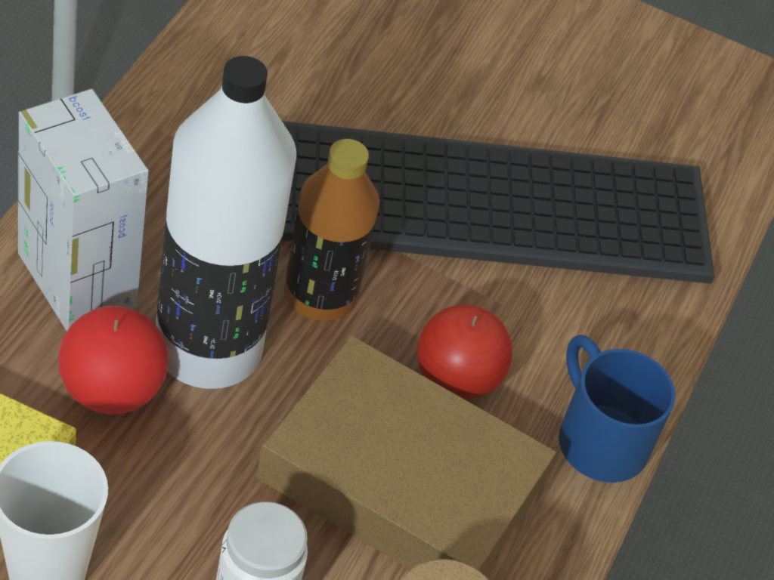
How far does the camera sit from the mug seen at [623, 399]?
1.55m.
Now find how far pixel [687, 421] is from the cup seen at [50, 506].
1.24m.
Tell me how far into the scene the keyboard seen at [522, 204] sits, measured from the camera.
1.67m.
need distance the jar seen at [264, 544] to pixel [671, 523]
1.12m.
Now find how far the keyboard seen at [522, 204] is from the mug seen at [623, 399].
0.22m.
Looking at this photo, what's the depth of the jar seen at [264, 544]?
1.31m.
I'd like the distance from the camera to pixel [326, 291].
1.54m.
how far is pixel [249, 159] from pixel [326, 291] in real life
0.24m.
